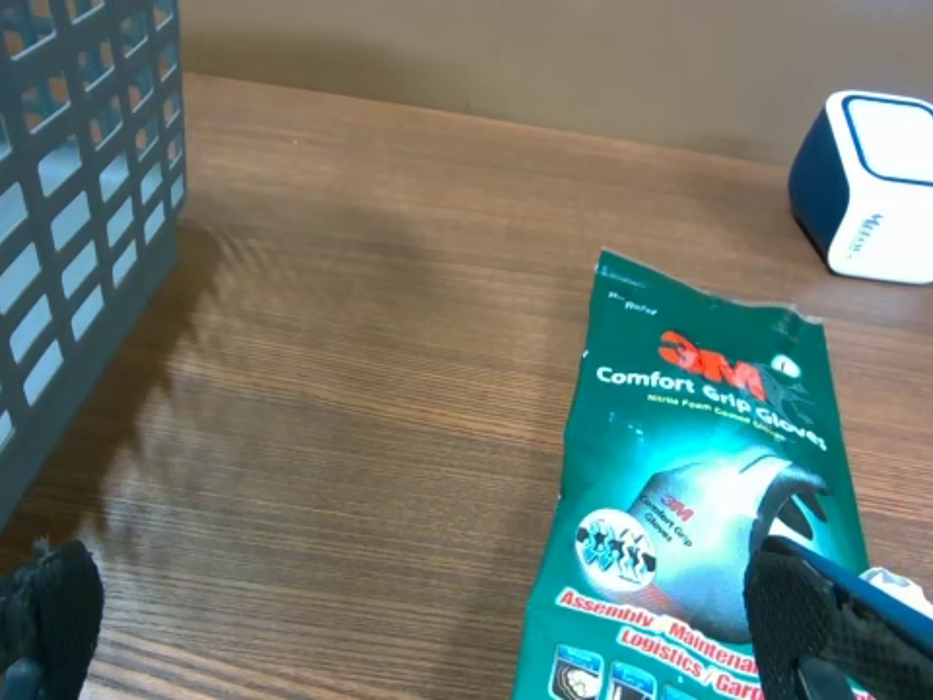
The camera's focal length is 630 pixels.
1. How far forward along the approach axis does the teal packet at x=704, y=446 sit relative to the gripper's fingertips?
Still 16.1 cm.
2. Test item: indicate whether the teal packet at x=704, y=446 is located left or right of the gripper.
The teal packet at x=704, y=446? right.
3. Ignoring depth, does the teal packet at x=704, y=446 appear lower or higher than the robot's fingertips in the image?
The teal packet at x=704, y=446 is higher in the image.
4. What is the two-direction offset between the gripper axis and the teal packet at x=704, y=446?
Move 12.3 cm right and 8.8 cm down.
